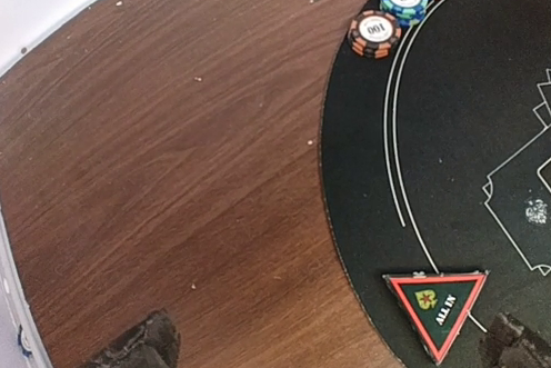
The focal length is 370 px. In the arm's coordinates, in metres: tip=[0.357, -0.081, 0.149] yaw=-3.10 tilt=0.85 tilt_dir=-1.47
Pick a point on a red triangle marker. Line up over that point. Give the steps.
Red triangle marker: pixel (438, 301)
Going straight down, the gripper lands at: (343, 319)
Offset right in the picture ≈ 0.058 m
Offset up in the picture ≈ 0.010 m
Picture right, in the arm's axes = (cos(yaw), sin(yaw)) = (cos(-3.10), sin(-3.10)) = (-0.999, -0.042)
Picture up, in the arm's axes = (-sin(yaw), cos(yaw)) = (0.042, -0.999)
Move = offset right × picture right + offset up × picture up = 0.058 × (-0.999, -0.042) + 0.010 × (0.042, -0.999) = (-0.058, -0.012) m
Target = tip + move = (0.357, -0.081) + (-0.058, -0.012) = (0.299, -0.093) m
Distance to move = √((-0.058)² + (-0.012)²) = 0.059 m
Lined up already (within 0.02 m)? 0.059 ≥ 0.02, so no
